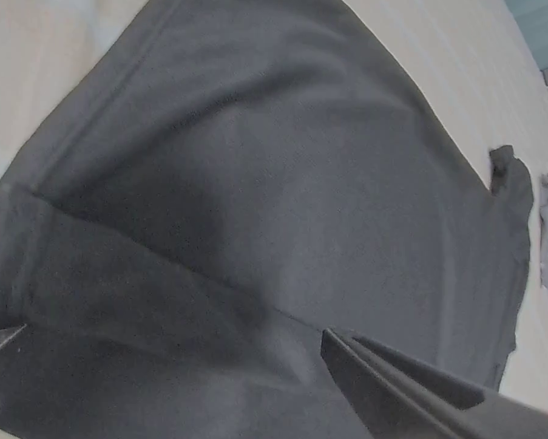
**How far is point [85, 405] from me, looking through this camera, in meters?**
0.10 m

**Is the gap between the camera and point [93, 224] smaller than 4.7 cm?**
No

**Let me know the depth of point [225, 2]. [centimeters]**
14 cm

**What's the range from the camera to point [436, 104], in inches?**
12 in

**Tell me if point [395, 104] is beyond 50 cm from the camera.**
No

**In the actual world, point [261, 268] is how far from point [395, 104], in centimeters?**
16 cm

